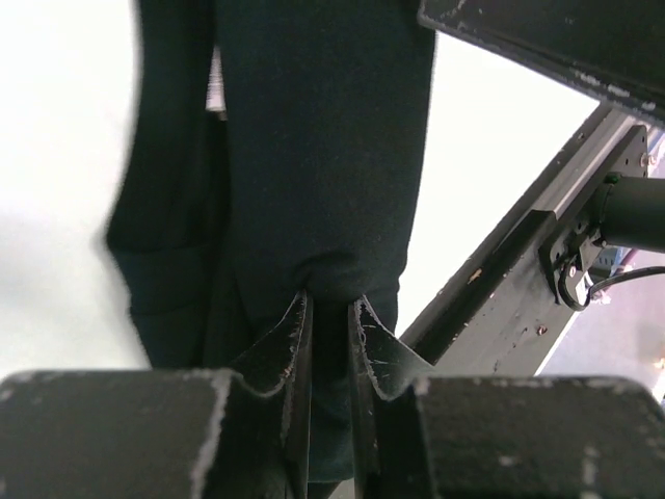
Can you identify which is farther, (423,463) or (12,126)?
(12,126)

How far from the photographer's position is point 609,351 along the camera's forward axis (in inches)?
19.08

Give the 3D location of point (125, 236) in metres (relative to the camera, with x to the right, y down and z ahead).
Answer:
(-0.074, -0.006, 0.142)

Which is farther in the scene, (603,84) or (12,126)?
(12,126)

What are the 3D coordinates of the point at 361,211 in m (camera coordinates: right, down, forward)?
(0.009, -0.015, 0.144)

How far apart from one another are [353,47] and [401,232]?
0.216 ft

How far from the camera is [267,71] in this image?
12.9 centimetres

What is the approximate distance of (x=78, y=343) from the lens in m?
0.140

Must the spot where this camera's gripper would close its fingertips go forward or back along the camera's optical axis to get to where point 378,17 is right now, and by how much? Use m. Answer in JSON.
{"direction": "back", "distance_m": 0.025}

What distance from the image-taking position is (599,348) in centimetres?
45.8

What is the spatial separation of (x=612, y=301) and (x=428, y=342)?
30.7 cm

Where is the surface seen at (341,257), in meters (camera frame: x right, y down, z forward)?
(0.002, 0.002, 0.145)

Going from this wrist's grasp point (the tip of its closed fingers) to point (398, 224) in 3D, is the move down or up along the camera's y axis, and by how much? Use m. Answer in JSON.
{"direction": "up", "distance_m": 0.028}

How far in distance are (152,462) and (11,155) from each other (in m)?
0.130

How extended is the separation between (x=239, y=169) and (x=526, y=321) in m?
0.283

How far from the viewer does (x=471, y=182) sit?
0.260m

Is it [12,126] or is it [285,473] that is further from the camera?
[12,126]

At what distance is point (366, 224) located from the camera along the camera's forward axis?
0.146 meters

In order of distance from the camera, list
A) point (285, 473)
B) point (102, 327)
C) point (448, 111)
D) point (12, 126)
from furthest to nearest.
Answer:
point (448, 111)
point (102, 327)
point (12, 126)
point (285, 473)

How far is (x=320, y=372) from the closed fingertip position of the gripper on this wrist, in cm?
2.7

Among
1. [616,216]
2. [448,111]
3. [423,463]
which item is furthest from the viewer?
[616,216]

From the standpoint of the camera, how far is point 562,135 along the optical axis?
323 millimetres

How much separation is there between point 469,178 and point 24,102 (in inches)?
8.88

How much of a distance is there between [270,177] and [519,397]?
120 mm

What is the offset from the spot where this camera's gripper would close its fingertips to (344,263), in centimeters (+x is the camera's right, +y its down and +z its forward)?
(0.5, -1.4, -0.5)

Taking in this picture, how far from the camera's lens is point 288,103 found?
0.432ft

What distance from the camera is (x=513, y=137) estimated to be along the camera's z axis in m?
0.281
